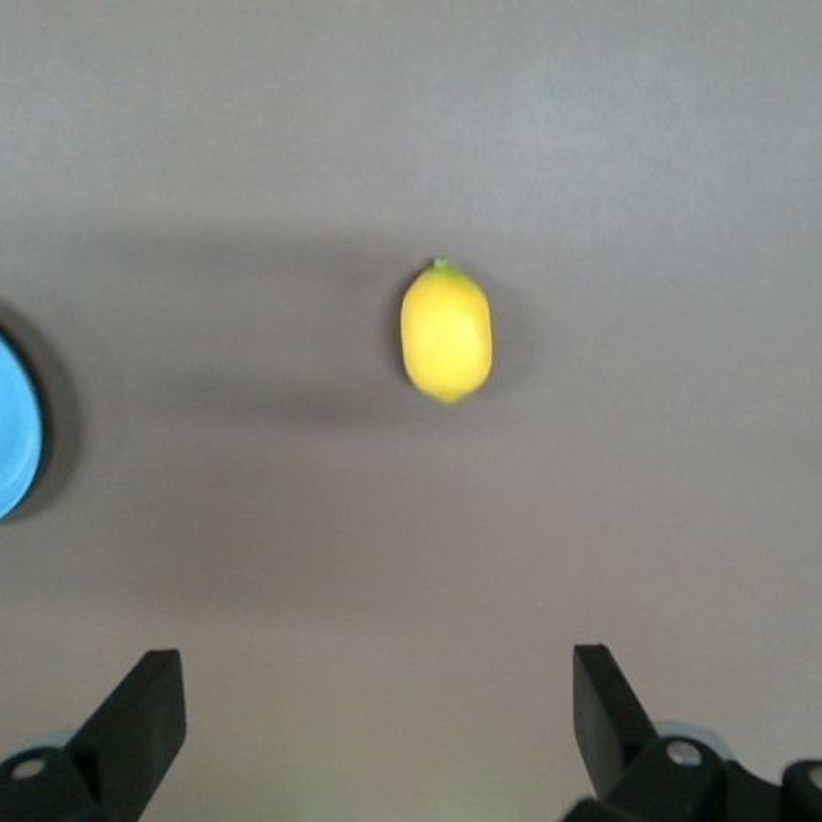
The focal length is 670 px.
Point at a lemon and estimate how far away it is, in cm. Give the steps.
Location: (444, 309)
Opposite edges: (446, 264), (446, 401)
Size in the image = 401 − 264 = 137 px
True size ≈ 8.8 cm
Depth = focal length × true size ÷ size in the image = 670 × 8.8 ÷ 137 = 43.0 cm
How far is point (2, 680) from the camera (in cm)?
58.2
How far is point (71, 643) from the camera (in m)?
0.566
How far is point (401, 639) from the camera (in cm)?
54.6
